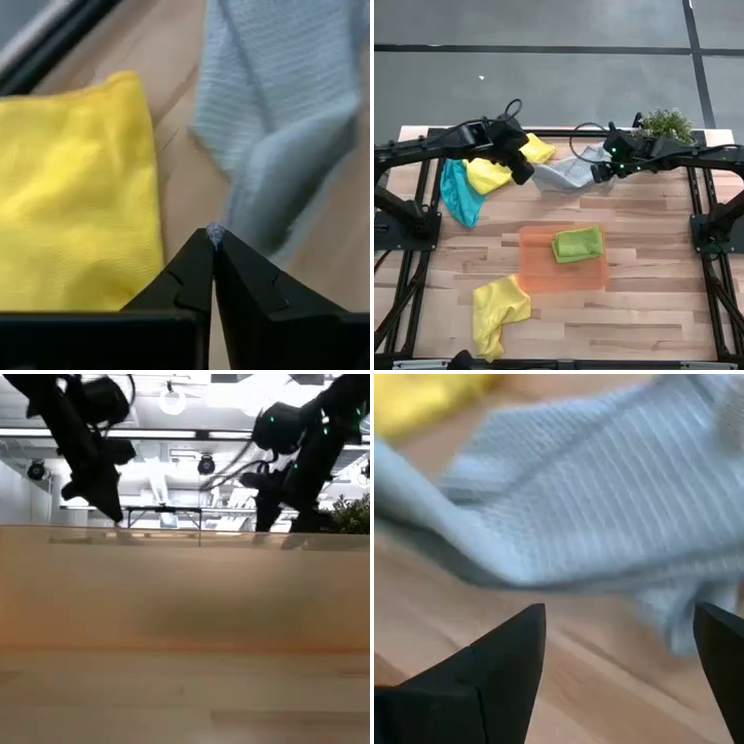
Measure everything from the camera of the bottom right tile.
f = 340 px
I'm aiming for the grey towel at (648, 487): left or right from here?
right

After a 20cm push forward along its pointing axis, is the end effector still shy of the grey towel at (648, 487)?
no

